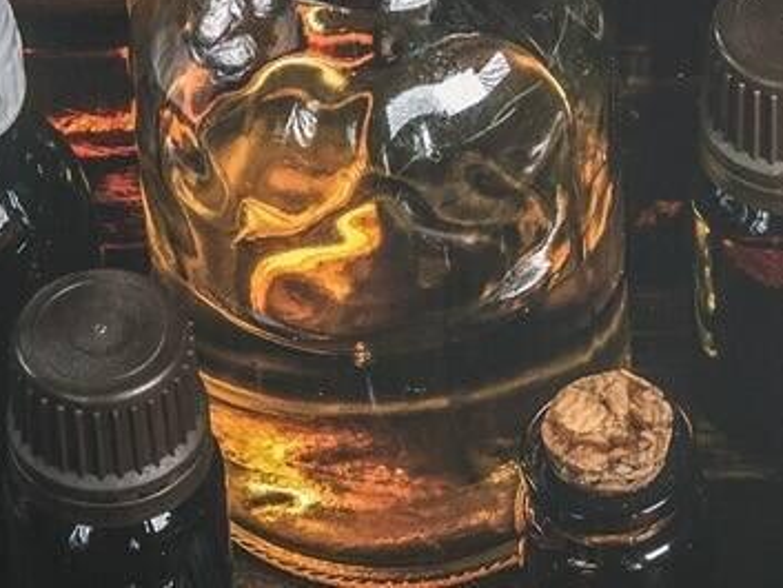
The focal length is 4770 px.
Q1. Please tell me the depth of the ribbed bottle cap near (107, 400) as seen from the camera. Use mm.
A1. Maybe 536 mm.

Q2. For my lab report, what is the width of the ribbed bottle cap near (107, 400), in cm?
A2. Roughly 2.2 cm.

